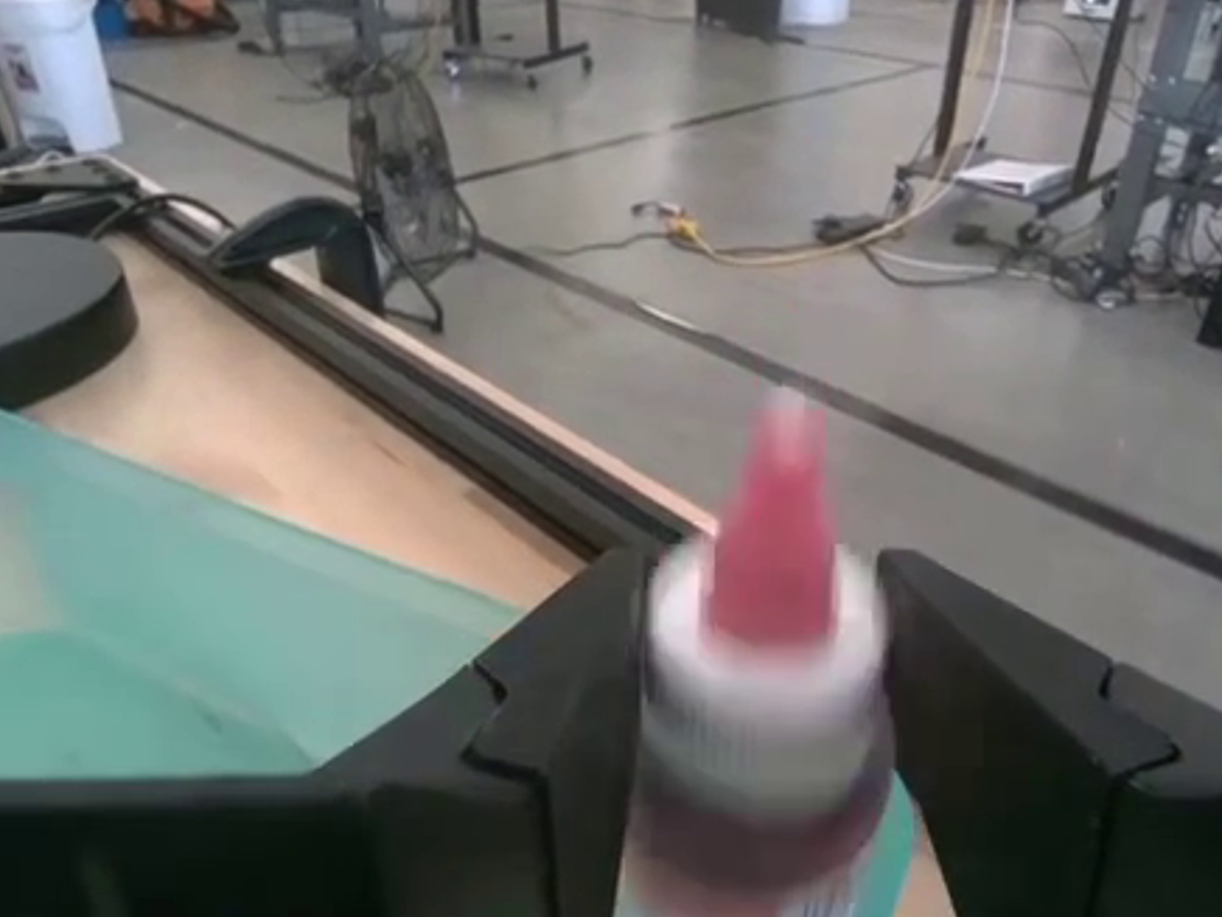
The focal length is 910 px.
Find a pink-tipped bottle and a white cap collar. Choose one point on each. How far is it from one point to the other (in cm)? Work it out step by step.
Pink-tipped bottle: pixel (760, 615), depth ≈ 9.0 cm
White cap collar: pixel (752, 688), depth ≈ 8.7 cm
Offset across the image ≈ 0.7 cm
Depth offset = 9.0 - 8.7 = 0.3 cm
Total distance = √(offset across the image² + depth offset²) = √(0.7² + 0.3²) = 0.8 cm
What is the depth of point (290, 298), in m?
0.417
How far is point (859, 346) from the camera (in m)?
2.262
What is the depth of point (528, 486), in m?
0.297
